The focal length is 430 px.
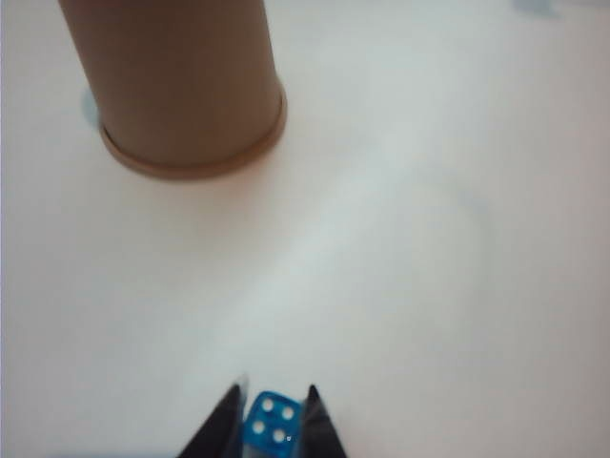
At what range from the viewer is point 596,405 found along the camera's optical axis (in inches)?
4.61

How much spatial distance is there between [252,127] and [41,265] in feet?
0.268

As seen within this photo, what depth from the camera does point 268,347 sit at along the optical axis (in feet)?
0.410

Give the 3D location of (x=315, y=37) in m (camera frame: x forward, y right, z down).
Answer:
(0.202, 0.001, -0.089)

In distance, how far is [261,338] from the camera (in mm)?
126

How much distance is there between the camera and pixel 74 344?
0.410 ft

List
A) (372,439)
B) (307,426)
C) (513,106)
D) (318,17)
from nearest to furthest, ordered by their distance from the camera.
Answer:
(307,426) → (372,439) → (513,106) → (318,17)

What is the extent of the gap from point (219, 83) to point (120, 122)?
3.9cm

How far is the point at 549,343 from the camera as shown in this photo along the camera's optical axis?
0.126 meters

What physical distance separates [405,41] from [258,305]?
14.3cm

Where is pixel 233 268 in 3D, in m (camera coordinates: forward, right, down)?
(0.138, -0.025, 0.012)

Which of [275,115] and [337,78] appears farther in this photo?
[337,78]

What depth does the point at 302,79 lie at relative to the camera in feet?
0.611

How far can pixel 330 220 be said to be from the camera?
14.8 cm

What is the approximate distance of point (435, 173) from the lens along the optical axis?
16.0 centimetres

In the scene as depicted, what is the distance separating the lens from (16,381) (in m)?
0.119

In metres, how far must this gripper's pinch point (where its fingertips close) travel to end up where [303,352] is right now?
0.030

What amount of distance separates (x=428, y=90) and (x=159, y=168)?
0.373 feet

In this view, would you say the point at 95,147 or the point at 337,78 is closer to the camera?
the point at 95,147

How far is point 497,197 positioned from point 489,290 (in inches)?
1.46

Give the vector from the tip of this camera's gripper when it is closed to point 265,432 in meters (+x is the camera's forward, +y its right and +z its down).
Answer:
(0.012, -0.002, 0.012)

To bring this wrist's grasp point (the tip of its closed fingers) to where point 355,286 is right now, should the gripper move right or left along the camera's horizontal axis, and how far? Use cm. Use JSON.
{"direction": "right", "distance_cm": 2.2}

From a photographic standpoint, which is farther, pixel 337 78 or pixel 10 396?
pixel 337 78

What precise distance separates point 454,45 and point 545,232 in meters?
0.102

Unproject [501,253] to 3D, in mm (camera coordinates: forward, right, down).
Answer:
(142, 62, 8)

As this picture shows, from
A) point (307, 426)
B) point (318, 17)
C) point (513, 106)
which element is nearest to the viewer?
point (307, 426)
